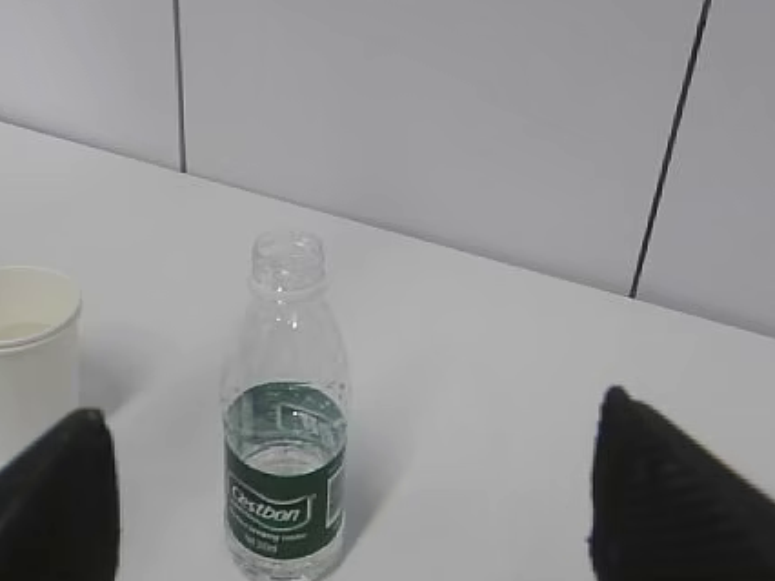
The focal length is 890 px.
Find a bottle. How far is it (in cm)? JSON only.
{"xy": [286, 414], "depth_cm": 38.6}
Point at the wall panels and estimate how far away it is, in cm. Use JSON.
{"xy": [433, 50], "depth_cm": 67.0}
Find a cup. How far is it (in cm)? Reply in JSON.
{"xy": [10, 352], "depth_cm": 45.7}
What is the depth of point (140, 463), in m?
0.509
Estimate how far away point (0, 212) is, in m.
0.762
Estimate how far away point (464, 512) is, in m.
0.485
